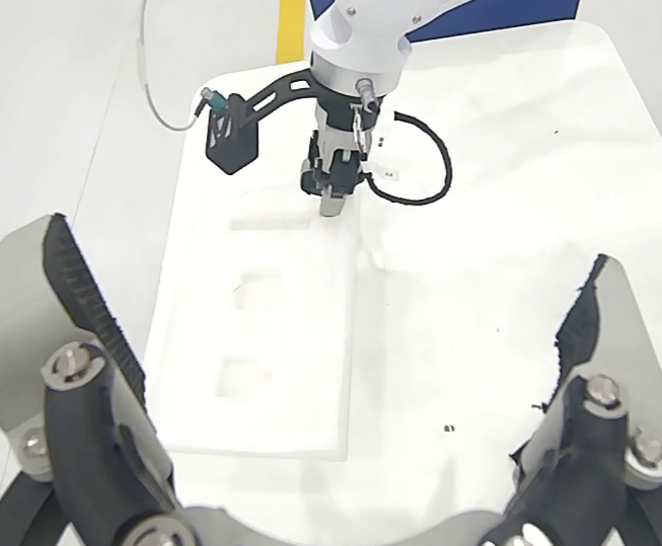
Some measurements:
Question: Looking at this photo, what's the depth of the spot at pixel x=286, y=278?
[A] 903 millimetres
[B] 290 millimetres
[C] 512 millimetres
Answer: C

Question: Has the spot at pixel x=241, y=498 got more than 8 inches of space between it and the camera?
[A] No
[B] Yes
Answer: B

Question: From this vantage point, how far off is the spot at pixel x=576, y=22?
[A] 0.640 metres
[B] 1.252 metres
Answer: A

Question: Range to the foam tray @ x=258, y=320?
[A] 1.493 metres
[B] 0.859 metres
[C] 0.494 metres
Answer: C

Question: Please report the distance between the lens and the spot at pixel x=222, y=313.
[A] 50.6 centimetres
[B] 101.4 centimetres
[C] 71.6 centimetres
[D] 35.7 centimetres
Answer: A

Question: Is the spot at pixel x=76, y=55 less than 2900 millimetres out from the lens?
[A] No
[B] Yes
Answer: B

